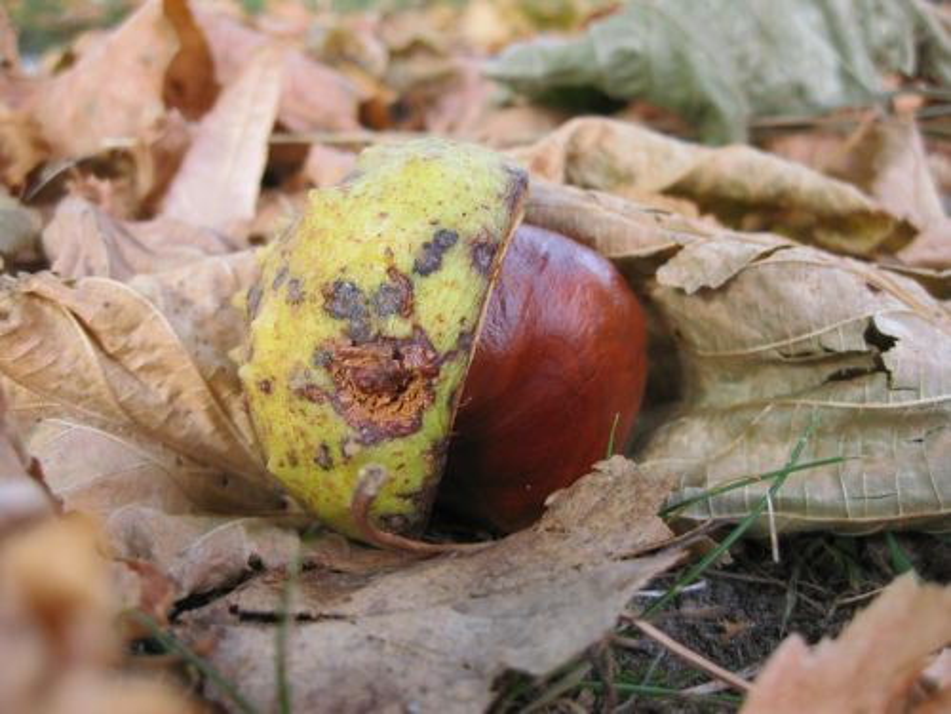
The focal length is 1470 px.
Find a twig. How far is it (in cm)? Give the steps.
Pixel: (689, 655)
Endpoints: (624, 615), (748, 690)
Size in pixels = sqrt((748 - 624)^2 + (690 - 615)^2) = 145 px
True size ≈ 1.4 cm
Depth = focal length * true size / size in pixels = 1470 * 1.4 / 145 = 14.2 cm
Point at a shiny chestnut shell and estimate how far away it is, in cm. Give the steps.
Pixel: (546, 381)
Endpoints: (493, 526), (588, 248)
Size in pixels = sqrt((588 - 493)^2 + (526 - 248)^2) = 294 px
True size ≈ 3.2 cm
Depth = focal length * true size / size in pixels = 1470 * 3.2 / 294 = 16.0 cm
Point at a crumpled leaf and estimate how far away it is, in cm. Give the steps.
Pixel: (719, 183)
Endpoints: (514, 153), (913, 233)
Size in pixels = sqrt((913 - 514)^2 + (233 - 153)^2) = 407 px
True size ≈ 5.9 cm
Depth = focal length * true size / size in pixels = 1470 * 5.9 / 407 = 21.3 cm
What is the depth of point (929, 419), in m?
0.164
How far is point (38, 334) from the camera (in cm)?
16.4
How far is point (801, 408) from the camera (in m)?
0.173
